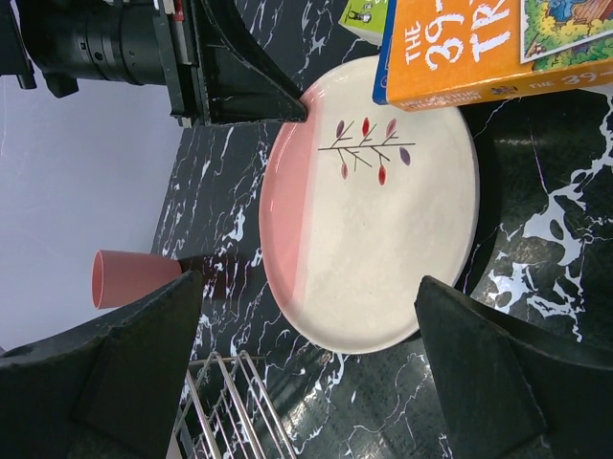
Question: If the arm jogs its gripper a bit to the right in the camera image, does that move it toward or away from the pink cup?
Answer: away from

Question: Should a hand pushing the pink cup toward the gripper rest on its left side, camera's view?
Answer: yes

